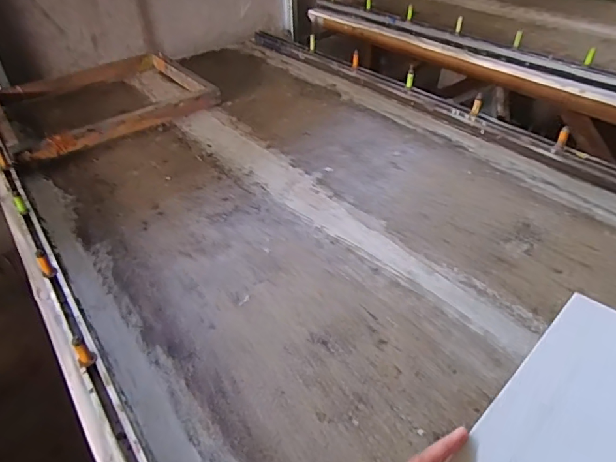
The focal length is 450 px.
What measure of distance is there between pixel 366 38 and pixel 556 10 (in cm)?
64.4

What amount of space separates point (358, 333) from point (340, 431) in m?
0.138

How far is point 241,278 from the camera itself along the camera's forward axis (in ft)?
2.270

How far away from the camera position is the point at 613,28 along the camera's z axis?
1.463 m

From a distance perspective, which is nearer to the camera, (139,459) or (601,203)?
(139,459)

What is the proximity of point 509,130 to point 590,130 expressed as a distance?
15.51 inches

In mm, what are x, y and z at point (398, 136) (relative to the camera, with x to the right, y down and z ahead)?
(198, -210, 1019)

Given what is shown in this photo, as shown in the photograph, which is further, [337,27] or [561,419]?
[337,27]

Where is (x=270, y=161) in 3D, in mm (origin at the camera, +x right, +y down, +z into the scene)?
(-81, -149, 957)

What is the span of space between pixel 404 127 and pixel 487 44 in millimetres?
509

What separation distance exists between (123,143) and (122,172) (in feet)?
0.416

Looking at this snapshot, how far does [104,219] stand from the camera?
32.32 inches

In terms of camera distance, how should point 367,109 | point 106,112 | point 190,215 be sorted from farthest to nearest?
point 106,112
point 367,109
point 190,215

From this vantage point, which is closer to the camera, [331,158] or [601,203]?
[601,203]

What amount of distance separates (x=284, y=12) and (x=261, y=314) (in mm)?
1847

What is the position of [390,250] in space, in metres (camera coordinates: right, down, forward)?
(0.131, 0.031, 0.734)

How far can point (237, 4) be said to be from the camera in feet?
6.409

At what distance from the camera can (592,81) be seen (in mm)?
1175

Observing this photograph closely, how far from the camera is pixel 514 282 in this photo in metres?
0.686

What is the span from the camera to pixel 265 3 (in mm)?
2039

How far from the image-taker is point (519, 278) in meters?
0.691

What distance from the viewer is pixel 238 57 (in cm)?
145.8

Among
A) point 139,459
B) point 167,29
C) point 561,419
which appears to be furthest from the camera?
point 167,29
